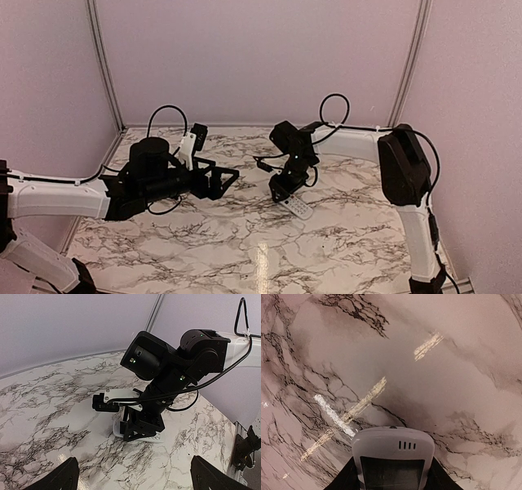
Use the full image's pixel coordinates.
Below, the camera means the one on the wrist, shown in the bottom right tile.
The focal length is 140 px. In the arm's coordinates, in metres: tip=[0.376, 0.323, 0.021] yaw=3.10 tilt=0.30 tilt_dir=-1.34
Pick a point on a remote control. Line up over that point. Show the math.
Remote control: at (391, 451)
Spot straight below the gripper: (391, 461)
Gap right in the picture ≈ 0.001 m
Gap up in the picture ≈ 0.023 m
Picture right, in the arm's axes = (cos(yaw), sin(yaw)) = (cos(3.10), sin(3.10)) = (-0.999, 0.042)
Picture up, in the arm's axes = (-sin(yaw), cos(yaw)) = (-0.042, -0.999)
Move = gap right × picture right + gap up × picture up = 0.001 × (-0.999, 0.042) + 0.023 × (-0.042, -0.999) = (-0.002, -0.023) m
Goal = tip + move = (0.376, 0.323) + (-0.002, -0.023) = (0.374, 0.300) m
Distance to move = √((-0.002)² + (-0.023)²) = 0.023 m
Lined up to begin with (within 0.02 m)? 0.023 ≥ 0.02, so no
